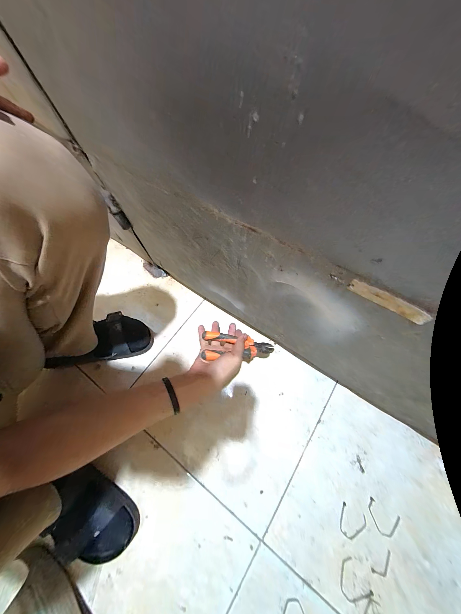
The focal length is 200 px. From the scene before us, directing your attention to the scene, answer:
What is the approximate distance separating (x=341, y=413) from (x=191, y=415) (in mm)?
341

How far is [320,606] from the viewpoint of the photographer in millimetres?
346

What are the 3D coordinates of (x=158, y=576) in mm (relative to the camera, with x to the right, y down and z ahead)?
(-130, 489, 365)

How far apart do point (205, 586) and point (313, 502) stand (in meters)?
0.239

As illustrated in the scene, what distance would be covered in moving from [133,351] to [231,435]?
0.300m

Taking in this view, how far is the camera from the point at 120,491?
39.9cm

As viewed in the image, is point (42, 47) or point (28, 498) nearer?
point (42, 47)

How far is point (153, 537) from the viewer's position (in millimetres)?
383

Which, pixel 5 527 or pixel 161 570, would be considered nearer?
pixel 5 527

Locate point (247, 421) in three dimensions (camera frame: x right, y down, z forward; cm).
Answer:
(3.8, 25.6, 45.2)

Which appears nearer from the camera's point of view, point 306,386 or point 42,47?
point 42,47

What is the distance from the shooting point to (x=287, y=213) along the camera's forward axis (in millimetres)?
181

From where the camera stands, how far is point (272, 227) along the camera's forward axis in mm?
204

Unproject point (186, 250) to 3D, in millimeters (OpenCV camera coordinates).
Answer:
(-81, -104, 371)

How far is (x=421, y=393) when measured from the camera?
292mm

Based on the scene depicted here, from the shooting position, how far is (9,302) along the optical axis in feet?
0.745

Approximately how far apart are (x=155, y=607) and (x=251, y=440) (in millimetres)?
305

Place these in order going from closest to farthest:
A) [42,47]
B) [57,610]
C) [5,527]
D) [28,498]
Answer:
1. [42,47]
2. [5,527]
3. [28,498]
4. [57,610]

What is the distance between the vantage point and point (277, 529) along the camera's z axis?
386 mm

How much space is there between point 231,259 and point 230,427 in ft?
1.215

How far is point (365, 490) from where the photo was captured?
0.407 metres

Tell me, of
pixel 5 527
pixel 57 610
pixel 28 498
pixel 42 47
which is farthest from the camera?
pixel 57 610

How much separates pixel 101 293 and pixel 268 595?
74.3cm
